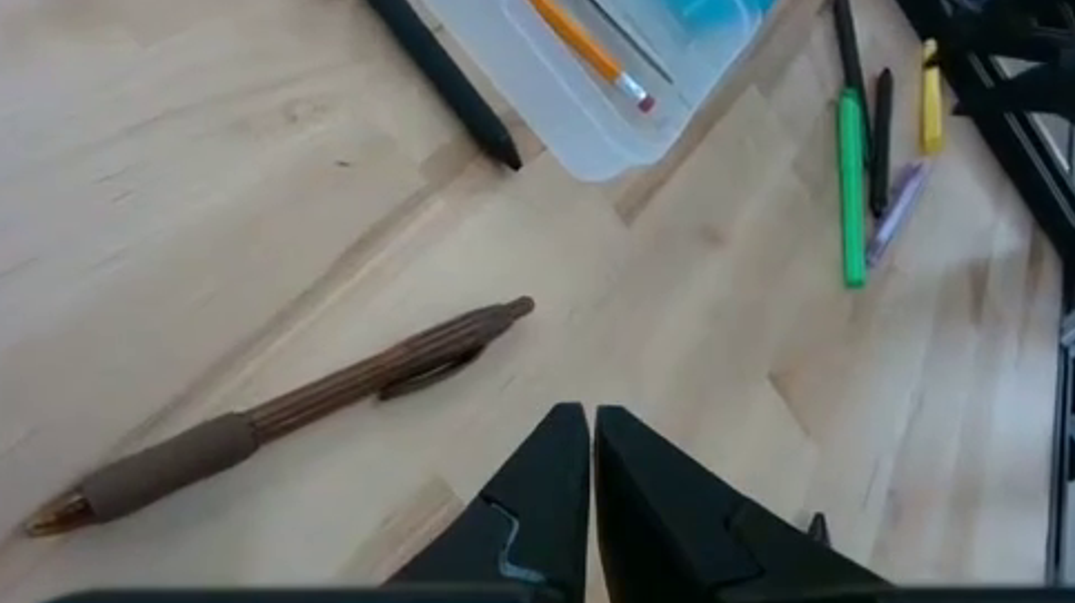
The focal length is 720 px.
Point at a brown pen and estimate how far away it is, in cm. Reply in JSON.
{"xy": [219, 443], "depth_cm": 15.8}
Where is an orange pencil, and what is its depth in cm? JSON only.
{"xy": [566, 25], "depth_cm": 29.6}
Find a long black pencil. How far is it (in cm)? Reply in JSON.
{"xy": [486, 127], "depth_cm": 24.5}
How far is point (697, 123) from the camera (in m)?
0.35
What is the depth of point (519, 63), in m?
0.28
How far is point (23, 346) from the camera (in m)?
0.15
